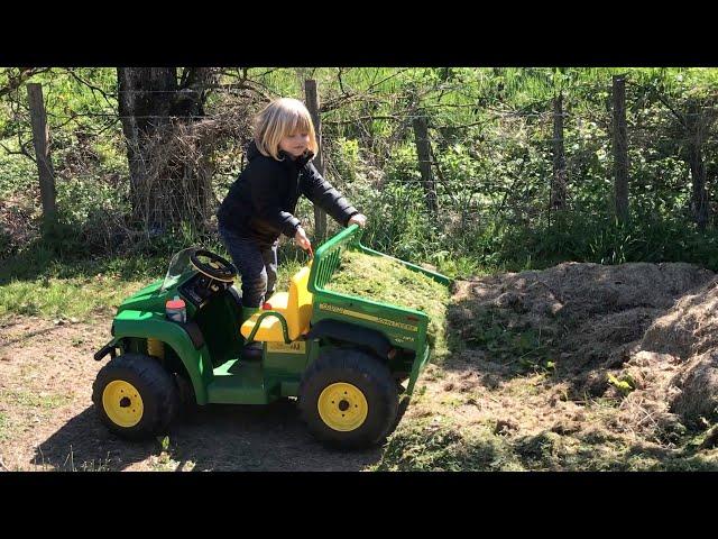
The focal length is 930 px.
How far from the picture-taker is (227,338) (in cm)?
555

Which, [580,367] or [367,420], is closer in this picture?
[367,420]

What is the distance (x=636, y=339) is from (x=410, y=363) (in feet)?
5.28

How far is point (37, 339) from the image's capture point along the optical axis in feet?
22.0

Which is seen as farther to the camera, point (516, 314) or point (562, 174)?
point (562, 174)

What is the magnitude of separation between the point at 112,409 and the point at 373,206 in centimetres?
396

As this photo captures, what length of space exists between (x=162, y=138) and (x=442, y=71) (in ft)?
11.2

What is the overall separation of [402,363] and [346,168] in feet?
12.9

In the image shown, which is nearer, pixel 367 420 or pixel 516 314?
pixel 367 420

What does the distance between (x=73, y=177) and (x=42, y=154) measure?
359 millimetres

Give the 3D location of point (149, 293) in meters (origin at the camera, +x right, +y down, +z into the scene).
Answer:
(-1.19, 0.14, 5.27)

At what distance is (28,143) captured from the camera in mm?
9148

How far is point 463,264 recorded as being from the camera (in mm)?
7945

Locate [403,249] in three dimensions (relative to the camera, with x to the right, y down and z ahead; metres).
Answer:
(0.39, -0.17, 8.22)

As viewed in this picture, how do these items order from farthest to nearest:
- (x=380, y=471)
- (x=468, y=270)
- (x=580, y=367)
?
(x=468, y=270) > (x=580, y=367) > (x=380, y=471)

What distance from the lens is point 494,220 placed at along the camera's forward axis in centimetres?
843

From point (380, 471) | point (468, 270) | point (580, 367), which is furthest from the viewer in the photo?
point (468, 270)

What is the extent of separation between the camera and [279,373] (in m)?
5.11

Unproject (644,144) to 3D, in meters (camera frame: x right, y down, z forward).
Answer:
(2.49, -1.09, 8.12)

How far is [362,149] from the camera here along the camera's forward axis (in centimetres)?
880

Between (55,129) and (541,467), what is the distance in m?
6.58

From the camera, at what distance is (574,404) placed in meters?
5.13

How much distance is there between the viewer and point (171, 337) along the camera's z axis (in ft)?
16.3
